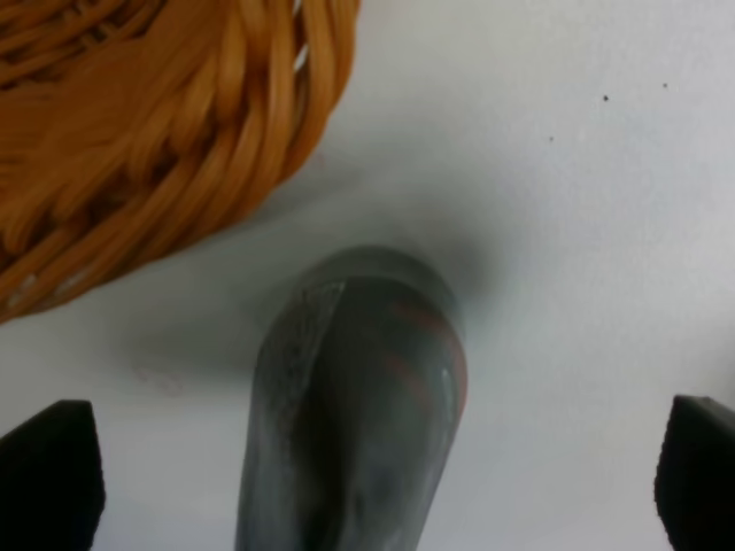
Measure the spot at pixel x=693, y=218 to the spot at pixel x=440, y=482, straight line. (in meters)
0.095 m
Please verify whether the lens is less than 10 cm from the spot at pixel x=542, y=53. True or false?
false
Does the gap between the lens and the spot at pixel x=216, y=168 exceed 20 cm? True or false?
false
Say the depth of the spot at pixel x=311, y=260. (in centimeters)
17.8 cm
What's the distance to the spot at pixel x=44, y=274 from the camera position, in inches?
3.5 in
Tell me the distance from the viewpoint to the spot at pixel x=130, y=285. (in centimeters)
18.6 cm
